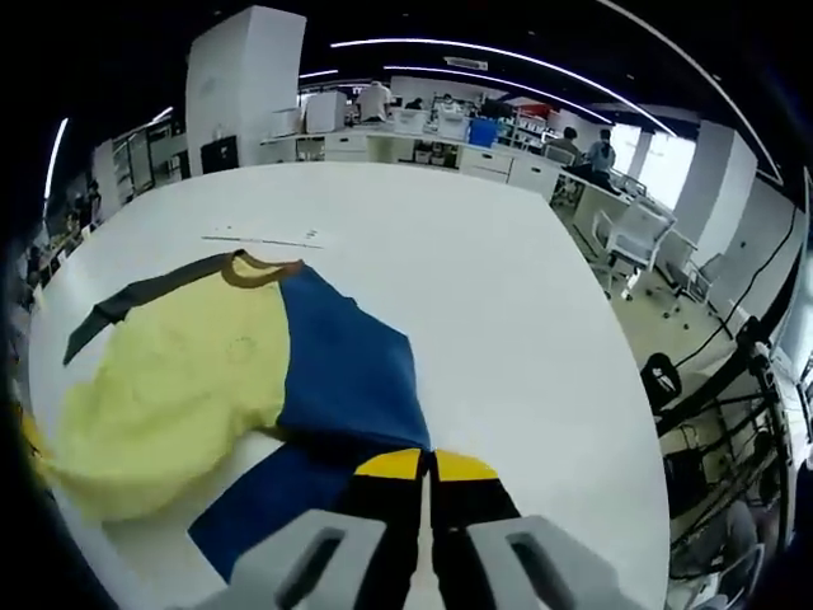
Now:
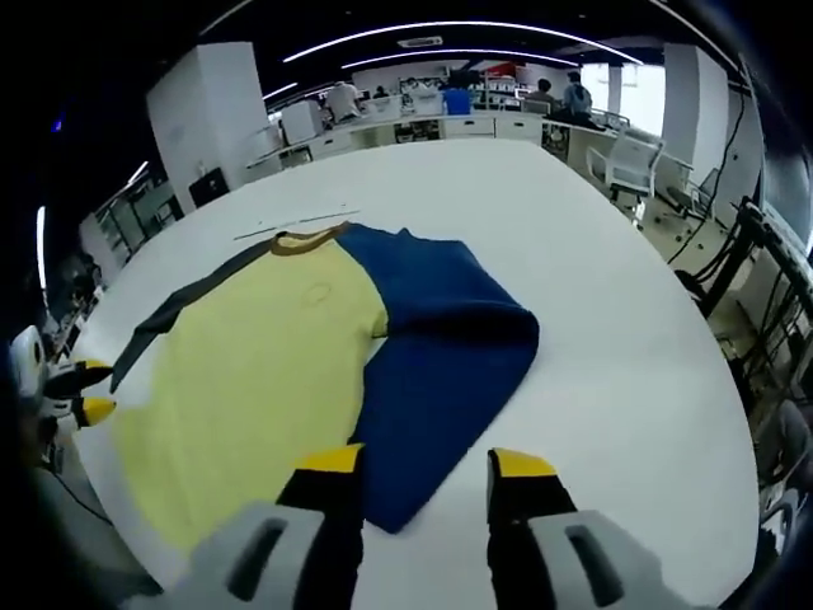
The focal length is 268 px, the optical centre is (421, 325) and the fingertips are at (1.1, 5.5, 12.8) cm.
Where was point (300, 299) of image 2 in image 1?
[224, 349]
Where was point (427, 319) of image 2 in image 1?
[314, 431]
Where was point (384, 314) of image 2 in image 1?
[280, 404]
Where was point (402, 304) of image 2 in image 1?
[302, 399]
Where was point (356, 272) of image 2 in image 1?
[281, 336]
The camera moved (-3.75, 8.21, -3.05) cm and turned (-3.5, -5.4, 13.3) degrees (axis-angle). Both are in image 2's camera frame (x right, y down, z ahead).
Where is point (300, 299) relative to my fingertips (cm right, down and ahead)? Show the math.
Same point in image 1: (224, 349)
Lens distortion: too large to triangulate
Depth by eye ≈ 26.1 cm
Right of the camera ≈ -12.7 cm
Down from the camera ≈ -2.7 cm
From the fingertips = (right, down, depth) - fingertips = (-12.7, -2.7, 26.1) - (1.1, 5.5, 12.8) = (-13.8, -8.2, 13.3) cm
Between the fingers? no
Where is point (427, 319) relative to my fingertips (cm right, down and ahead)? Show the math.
Same point in image 1: (314, 431)
Lens distortion: too large to triangulate
Depth by eye ≈ 20.9 cm
Right of the camera = (x - centre x) · depth / focal length = (427 - 421) · 20.9 / 268 = 0.5 cm
Down from the camera = (y - centre y) · depth / focal length = (319 - 325) · 20.9 / 268 = -0.5 cm
From the fingertips = (right, down, depth) - fingertips = (0.5, -0.5, 20.9) - (1.1, 5.5, 12.8) = (-0.6, -6.0, 8.1) cm
Between the fingers? no
